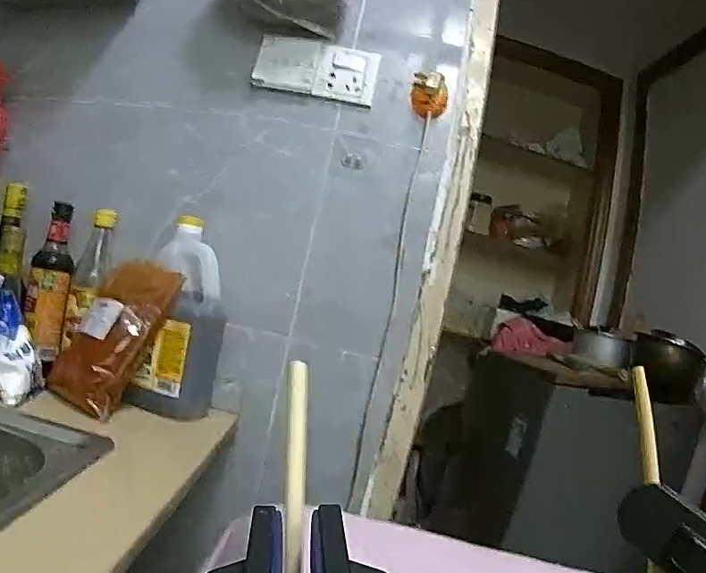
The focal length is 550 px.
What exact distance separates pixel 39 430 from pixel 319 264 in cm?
41.7

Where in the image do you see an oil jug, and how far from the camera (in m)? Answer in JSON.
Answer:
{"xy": [189, 334], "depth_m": 0.633}

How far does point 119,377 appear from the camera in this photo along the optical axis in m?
0.585

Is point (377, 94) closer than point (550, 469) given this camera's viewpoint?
Yes

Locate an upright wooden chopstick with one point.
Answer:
(293, 459)

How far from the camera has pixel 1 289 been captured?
54.9 centimetres

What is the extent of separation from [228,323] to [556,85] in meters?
1.911

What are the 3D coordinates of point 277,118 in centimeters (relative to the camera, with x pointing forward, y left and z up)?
(74.3, 10.0, 23.9)

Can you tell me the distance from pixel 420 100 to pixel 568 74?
5.296ft

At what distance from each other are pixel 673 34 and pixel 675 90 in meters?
0.235

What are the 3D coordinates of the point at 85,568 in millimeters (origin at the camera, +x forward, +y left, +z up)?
(277, 165, -172)

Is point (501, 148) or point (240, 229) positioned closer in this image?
point (240, 229)

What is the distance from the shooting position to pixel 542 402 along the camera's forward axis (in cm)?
113.8

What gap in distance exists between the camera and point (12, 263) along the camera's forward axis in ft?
2.071

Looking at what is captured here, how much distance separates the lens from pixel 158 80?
73.8cm

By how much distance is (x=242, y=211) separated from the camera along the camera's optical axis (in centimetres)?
73.9

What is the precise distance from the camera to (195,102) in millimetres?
739

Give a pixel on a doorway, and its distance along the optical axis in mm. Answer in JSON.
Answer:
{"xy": [626, 227], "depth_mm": 1865}

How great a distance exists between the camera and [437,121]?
0.756m

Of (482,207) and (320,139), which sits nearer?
(320,139)
